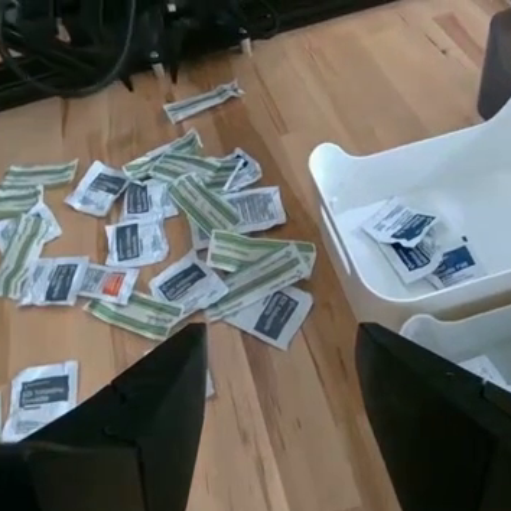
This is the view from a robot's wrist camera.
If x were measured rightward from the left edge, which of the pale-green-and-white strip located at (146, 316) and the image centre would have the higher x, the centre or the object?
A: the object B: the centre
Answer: B
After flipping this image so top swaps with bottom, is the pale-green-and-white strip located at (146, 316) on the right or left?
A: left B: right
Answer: A
